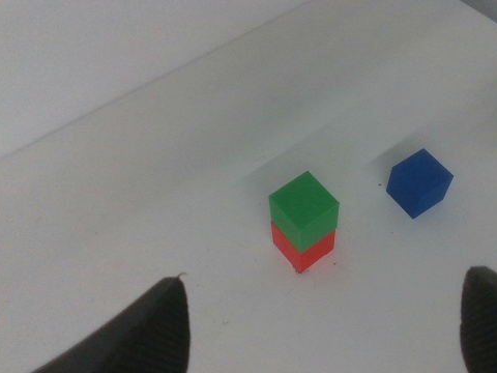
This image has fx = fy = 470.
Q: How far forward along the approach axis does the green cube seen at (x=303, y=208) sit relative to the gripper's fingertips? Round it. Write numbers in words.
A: Thirty-two centimetres
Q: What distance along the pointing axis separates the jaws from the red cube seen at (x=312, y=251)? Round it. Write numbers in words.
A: Thirty-four centimetres
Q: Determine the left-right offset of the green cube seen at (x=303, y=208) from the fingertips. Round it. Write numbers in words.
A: Left: one centimetre
